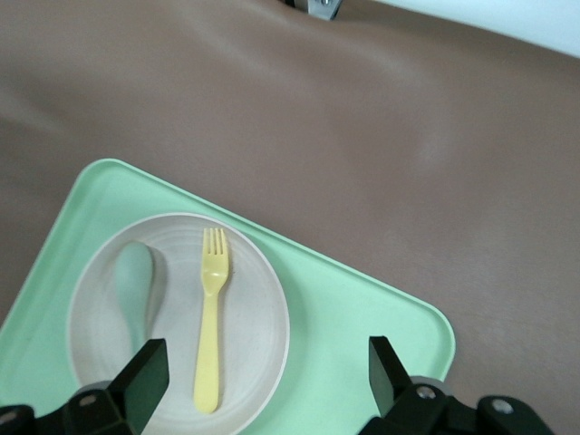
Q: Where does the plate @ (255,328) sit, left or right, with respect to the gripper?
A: left
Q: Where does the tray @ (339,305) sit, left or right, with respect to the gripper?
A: right
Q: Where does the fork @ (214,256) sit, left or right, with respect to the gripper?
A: left
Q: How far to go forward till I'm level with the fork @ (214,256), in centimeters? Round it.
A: 16 cm
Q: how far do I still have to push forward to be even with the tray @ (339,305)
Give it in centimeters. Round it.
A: 14 cm
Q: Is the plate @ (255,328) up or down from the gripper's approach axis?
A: down
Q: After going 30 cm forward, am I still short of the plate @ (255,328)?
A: no
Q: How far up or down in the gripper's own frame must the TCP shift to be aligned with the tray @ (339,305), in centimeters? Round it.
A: down by 3 cm
